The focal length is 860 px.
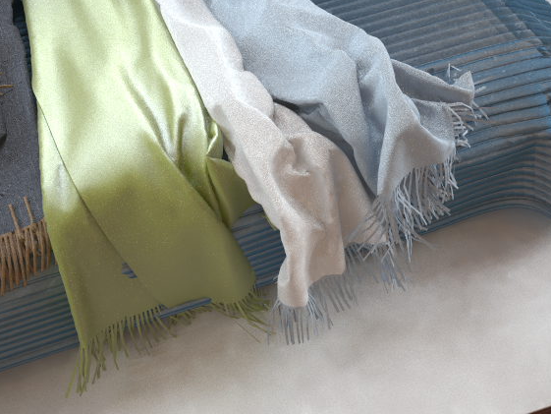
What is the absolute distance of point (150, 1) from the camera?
166 cm

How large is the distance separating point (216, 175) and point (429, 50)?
1.62 ft

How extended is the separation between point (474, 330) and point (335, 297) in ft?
0.81

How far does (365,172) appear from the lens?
4.69ft

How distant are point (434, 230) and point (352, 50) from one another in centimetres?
37

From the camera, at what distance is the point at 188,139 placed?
1416mm

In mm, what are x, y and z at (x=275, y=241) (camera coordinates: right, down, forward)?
(0, 55, 1528)

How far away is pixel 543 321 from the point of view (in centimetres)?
152

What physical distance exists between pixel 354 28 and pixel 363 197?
0.31 metres

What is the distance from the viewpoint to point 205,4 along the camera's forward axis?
1733 millimetres

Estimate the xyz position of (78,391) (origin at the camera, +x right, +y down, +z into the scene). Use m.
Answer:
(-0.32, 0.29, 1.50)

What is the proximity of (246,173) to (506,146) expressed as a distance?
0.48 meters

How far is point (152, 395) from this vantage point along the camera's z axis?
1.54 meters

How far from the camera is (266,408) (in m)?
1.49

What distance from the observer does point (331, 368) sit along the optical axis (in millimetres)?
1524

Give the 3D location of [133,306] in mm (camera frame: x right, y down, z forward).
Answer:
(-238, 159, 1519)

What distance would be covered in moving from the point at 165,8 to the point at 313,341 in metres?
0.66

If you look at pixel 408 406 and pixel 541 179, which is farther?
pixel 541 179

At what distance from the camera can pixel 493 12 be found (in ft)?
5.39

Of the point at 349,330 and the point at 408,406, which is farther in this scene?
the point at 349,330
